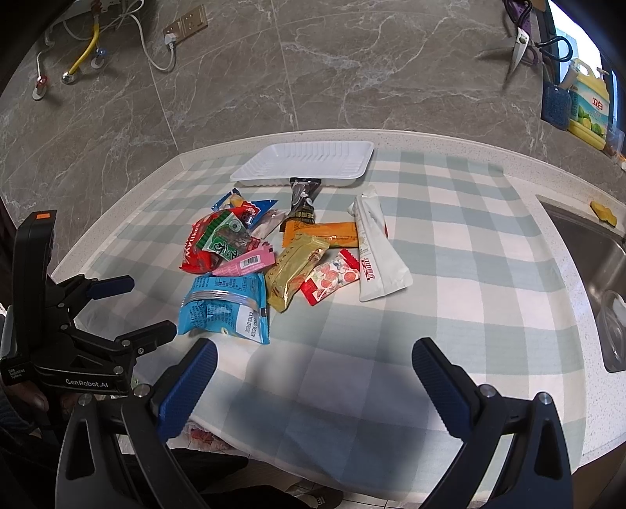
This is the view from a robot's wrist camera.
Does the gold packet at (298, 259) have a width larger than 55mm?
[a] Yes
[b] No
b
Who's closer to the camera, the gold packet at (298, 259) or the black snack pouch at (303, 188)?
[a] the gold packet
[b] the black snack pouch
a
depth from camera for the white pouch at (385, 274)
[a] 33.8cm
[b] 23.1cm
b
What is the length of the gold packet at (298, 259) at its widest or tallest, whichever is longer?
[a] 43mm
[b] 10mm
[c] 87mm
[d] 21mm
c
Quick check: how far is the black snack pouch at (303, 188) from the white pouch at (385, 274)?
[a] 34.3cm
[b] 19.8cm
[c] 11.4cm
b
